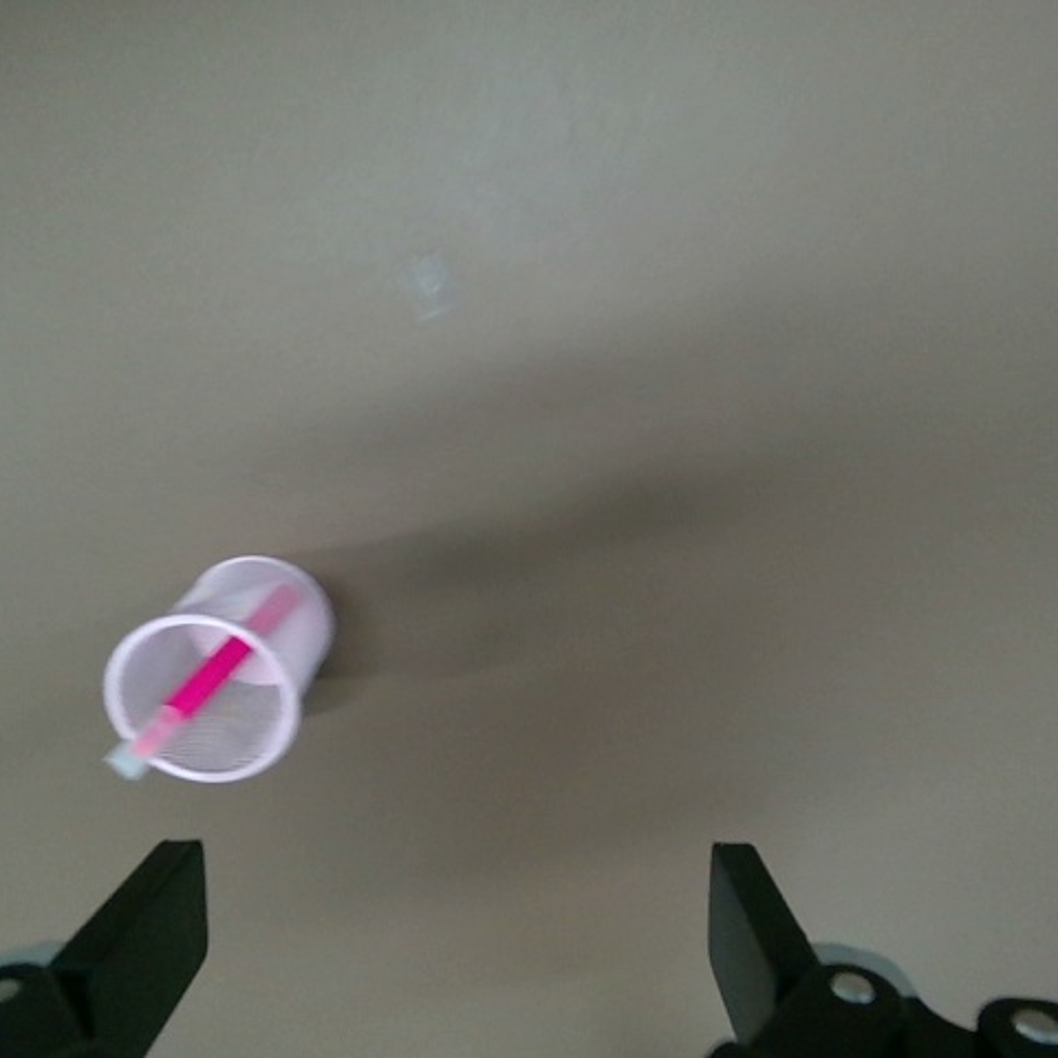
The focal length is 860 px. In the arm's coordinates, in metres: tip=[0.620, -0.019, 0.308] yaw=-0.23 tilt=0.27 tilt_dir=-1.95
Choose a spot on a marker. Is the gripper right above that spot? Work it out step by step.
Marker: pixel (212, 675)
Spot straight below the gripper: (519, 450)
Error right in the image ~ -0.155 m
Error up in the image ~ -0.096 m
Image right, in the arm's axes = (cos(yaw), sin(yaw)) = (cos(-0.23), sin(-0.23)) = (0.974, -0.228)
Image up, in the arm's axes = (-sin(yaw), cos(yaw)) = (0.228, 0.974)
Move = error right * image right + error up * image up = -0.155 * (0.974, -0.228) + (-0.096) * (0.228, 0.974) = (-0.173, -0.058) m
New position = tip + move = (0.620, -0.019) + (-0.173, -0.058) = (0.447, -0.077) m
Distance to move = sqrt((-0.173)**2 + (-0.058)**2) = 0.182 m
Lined up (within 0.02 m)? 0.182 >= 0.02, so no
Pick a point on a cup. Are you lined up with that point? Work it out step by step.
Cup: pixel (243, 763)
Spot straight below the gripper: (519, 450)
Error right in the image ~ -0.136 m
Error up in the image ~ -0.133 m
Image right, in the arm's axes = (cos(yaw), sin(yaw)) = (cos(-0.23), sin(-0.23)) = (0.974, -0.228)
Image up, in the arm's axes = (-sin(yaw), cos(yaw)) = (0.228, 0.974)
Move = error right * image right + error up * image up = -0.136 * (0.974, -0.228) + (-0.133) * (0.228, 0.974) = (-0.163, -0.099) m
New position = tip + move = (0.620, -0.019) + (-0.163, -0.099) = (0.457, -0.118) m
Distance to move = sqrt((-0.163)**2 + (-0.099)**2) = 0.191 m
Lined up (within 0.02 m)? 0.191 >= 0.02, so no
